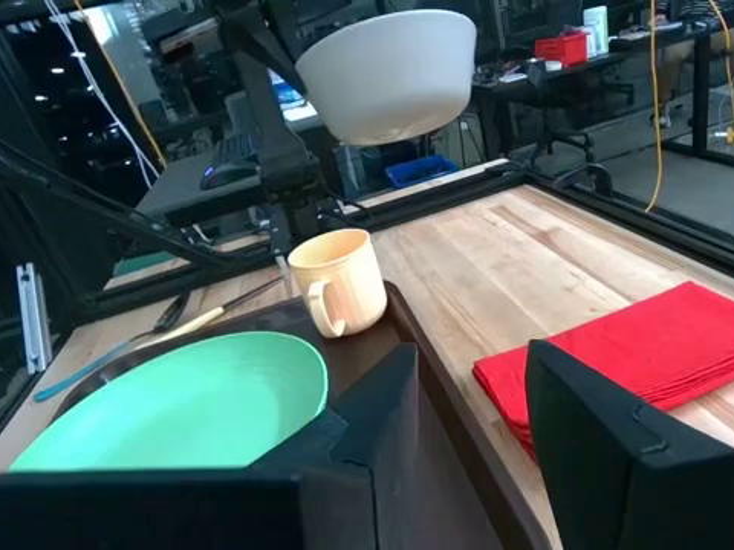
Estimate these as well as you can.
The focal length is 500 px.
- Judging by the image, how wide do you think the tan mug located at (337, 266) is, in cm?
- 8.1cm
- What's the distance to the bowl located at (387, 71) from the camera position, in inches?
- 15.1in
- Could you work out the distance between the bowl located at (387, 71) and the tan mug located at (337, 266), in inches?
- 7.2in
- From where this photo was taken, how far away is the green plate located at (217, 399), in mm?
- 463mm
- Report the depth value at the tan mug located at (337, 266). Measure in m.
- 0.472m
